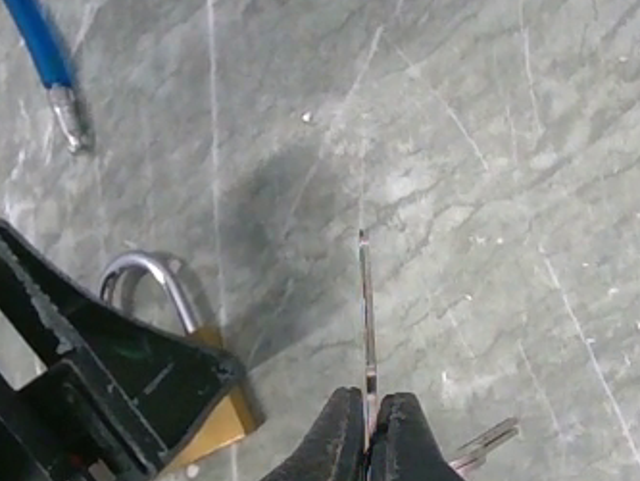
Range to the padlock located at (233,406) (centimetres)?
35.9cm

Depth estimate for the key located at (368,308), please. Use centimetres.
32.3cm

At what distance from the camera does the surface at (439,349) appear (centimetres)?
30.9cm

I need the actual distance from the key located at (368,308) to the surface at (104,87), not the on-screen one. Use centimetres.
17.3cm

Can you tell how far the surface at (152,408) is from the camera (centimetres)?
29.7cm

Which has the larger depth value, the surface at (104,87) or the surface at (358,364)?
the surface at (104,87)

